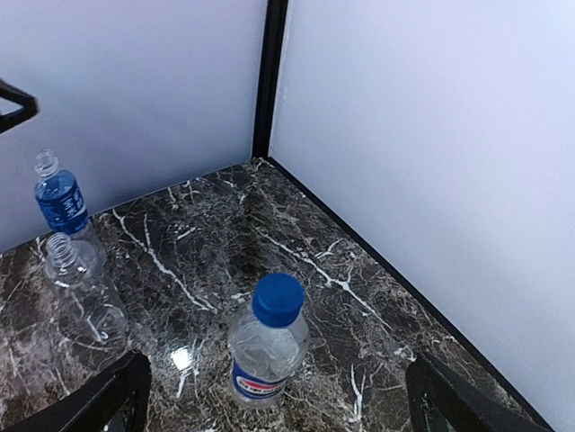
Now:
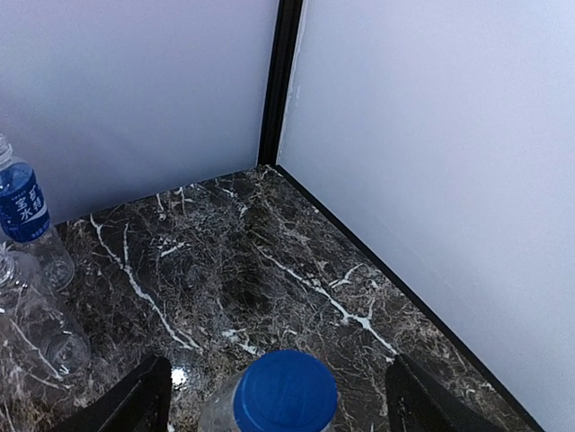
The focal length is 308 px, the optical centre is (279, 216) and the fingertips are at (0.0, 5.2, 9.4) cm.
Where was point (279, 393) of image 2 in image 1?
[275, 293]
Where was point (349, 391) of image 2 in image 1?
[332, 338]
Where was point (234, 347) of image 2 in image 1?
[241, 307]
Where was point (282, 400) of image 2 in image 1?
[277, 295]
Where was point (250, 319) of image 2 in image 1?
[252, 284]
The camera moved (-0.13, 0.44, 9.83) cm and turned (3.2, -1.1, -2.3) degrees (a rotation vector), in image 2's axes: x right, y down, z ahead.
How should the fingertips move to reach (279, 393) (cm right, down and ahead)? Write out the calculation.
Same point in image 1: (275, 293)
Lens distortion: too large to triangulate
Depth ≈ 7.8 cm
Right of the camera ≈ 0.0 cm
Down from the camera ≈ 5.0 cm
From the fingertips = (right, down, depth) - fingertips = (0.0, 5.0, 7.8) - (0.0, 5.2, 9.4) = (0.0, -0.2, -1.6) cm
Between the fingers? yes
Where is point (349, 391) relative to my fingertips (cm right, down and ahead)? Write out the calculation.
Same point in image 1: (332, 338)
Lens distortion: too large to triangulate
Depth ≈ 29.3 cm
Right of the camera ≈ 7.6 cm
Down from the camera ≈ 19.1 cm
From the fingertips = (right, down, depth) - fingertips = (7.6, 19.1, 29.3) - (0.0, 5.2, 9.4) = (7.6, 13.9, 19.9) cm
Between the fingers? no
